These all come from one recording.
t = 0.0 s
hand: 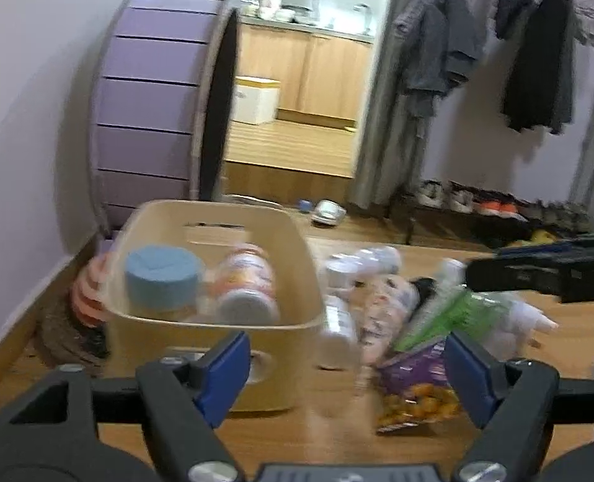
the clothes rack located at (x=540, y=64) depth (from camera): 159.1 cm
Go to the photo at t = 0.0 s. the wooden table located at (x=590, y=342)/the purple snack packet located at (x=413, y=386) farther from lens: the wooden table
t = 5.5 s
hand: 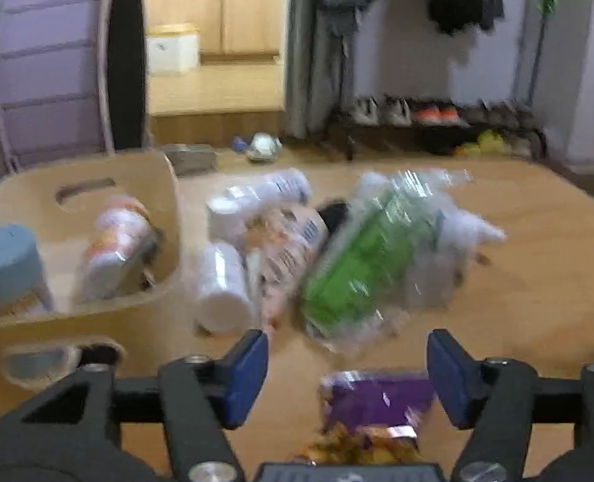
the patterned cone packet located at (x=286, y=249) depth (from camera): 29.9 cm
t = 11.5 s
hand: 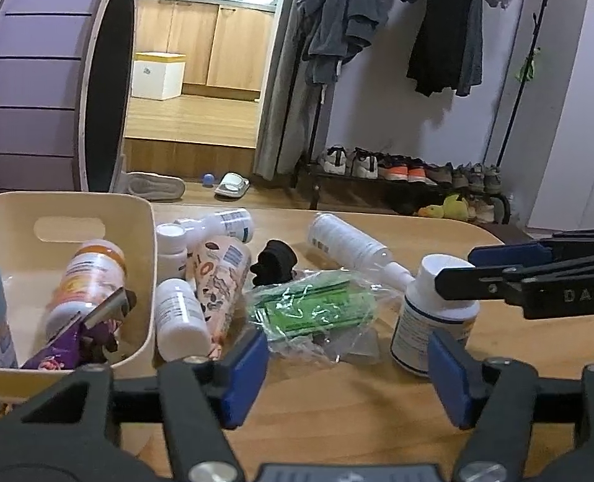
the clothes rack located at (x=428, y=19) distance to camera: 170.1 cm
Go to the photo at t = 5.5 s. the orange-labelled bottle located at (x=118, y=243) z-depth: 26.9 cm
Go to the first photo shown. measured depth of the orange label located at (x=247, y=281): 33.9 cm
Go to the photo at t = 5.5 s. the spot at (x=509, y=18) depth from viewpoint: 197.9 cm
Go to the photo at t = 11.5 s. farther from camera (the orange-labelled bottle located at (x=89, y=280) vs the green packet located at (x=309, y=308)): the green packet
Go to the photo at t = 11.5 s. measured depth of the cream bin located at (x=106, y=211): 32.7 cm
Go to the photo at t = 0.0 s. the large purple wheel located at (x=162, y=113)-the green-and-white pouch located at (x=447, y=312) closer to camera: the green-and-white pouch
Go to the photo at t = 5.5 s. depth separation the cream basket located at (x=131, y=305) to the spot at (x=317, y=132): 190.7 cm
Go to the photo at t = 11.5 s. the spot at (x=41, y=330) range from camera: 27.2 cm
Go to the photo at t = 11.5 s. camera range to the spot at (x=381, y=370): 30.3 cm
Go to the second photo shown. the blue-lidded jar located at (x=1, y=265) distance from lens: 18.4 cm
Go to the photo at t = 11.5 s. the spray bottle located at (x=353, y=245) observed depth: 39.5 cm
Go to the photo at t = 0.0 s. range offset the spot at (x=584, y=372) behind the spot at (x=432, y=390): 7.2 cm
